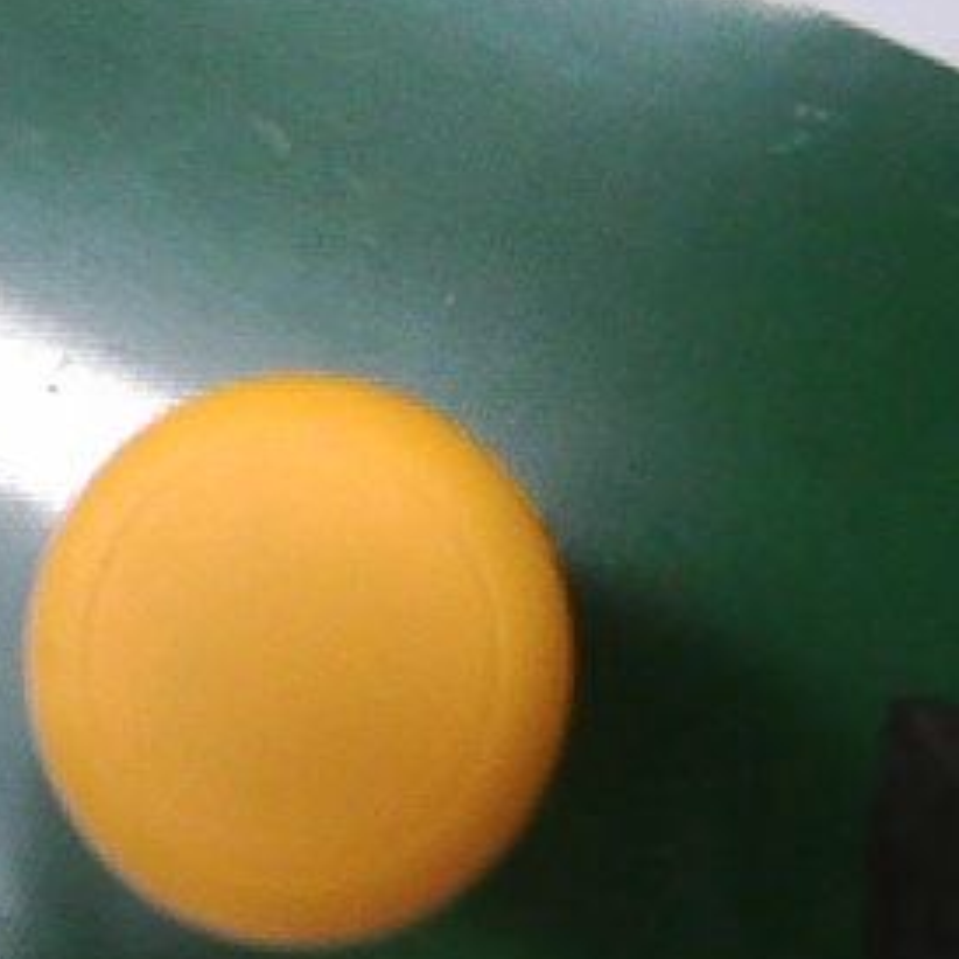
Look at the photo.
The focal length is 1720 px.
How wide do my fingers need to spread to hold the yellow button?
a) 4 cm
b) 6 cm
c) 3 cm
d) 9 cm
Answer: a) 4 cm
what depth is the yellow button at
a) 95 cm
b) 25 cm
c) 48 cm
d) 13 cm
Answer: d) 13 cm
